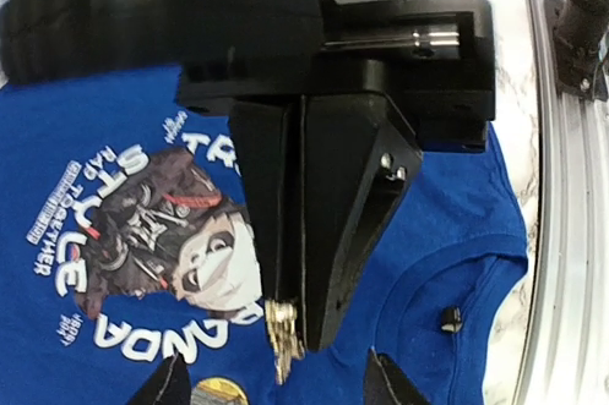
1. Check whether the clothing lies right of the TCP.
No.
2. What forward advance puts the fingertips level with the clothing in millimeters? A rough figure will do. Spell it out.
Two hundred forty-nine millimetres.
